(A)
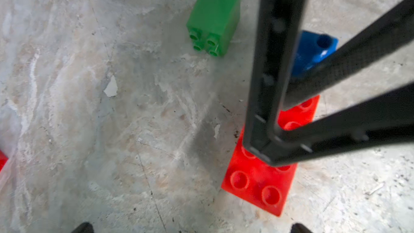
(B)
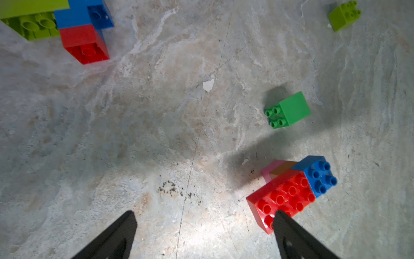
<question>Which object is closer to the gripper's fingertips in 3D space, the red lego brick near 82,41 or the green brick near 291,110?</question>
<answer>The green brick</answer>
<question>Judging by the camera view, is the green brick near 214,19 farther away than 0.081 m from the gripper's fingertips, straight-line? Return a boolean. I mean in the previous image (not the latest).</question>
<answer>True</answer>
